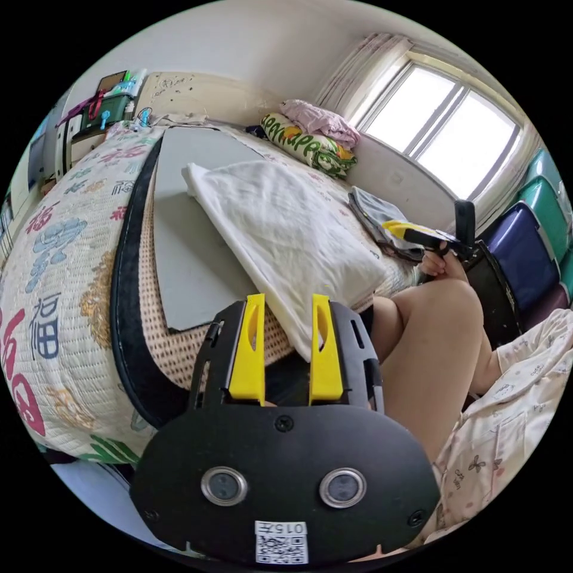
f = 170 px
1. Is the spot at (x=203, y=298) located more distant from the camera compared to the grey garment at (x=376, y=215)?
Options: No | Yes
No
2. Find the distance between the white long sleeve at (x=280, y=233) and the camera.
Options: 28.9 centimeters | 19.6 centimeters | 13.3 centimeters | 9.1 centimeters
28.9 centimeters
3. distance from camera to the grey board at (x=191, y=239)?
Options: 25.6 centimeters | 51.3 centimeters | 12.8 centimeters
25.6 centimeters
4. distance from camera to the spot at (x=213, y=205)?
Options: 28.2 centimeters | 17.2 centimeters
28.2 centimeters
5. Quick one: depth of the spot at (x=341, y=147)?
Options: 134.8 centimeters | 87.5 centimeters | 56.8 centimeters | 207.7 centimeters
134.8 centimeters
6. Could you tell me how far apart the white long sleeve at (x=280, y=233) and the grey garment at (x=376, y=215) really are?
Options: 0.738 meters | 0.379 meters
0.738 meters
